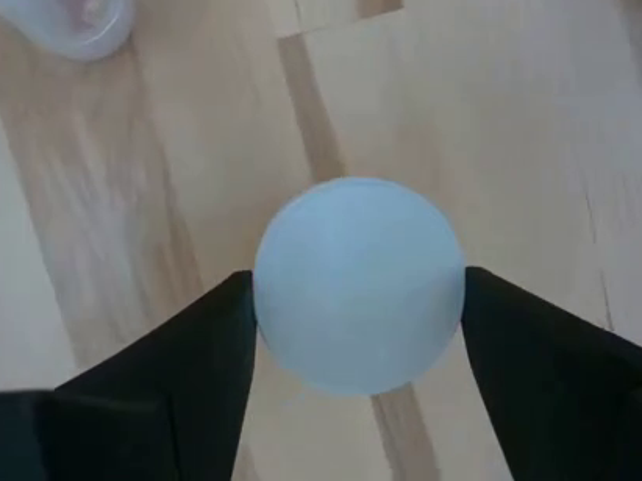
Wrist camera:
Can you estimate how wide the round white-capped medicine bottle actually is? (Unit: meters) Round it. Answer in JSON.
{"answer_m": 0.04}
